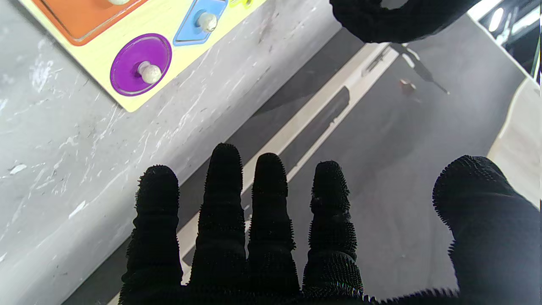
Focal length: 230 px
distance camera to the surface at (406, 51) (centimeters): 73.3
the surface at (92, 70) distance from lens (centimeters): 13.0
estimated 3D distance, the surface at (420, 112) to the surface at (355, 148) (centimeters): 26.6
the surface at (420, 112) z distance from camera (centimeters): 69.2
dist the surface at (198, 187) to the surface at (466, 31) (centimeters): 106.8
